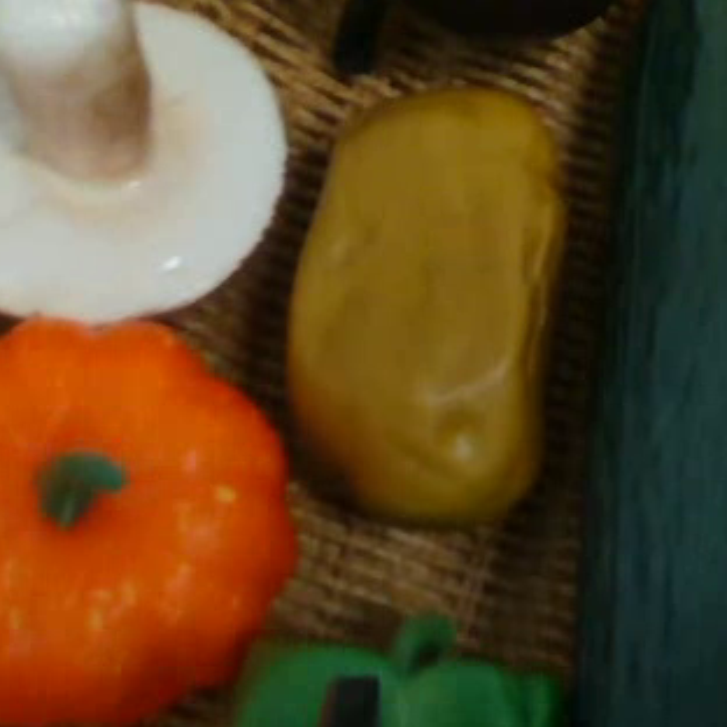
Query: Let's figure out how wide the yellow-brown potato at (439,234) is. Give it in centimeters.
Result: Around 5.1cm across.
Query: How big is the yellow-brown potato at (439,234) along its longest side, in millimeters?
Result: 89mm, roughly.
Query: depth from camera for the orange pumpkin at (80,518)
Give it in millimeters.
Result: About 263mm.
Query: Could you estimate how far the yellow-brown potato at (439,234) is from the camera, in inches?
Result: Looks like 11.1in.
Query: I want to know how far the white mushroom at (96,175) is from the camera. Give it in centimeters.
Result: I'd say 29.2cm.
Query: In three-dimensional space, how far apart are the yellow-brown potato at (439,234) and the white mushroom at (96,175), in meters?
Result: Best guess: 0.073m.
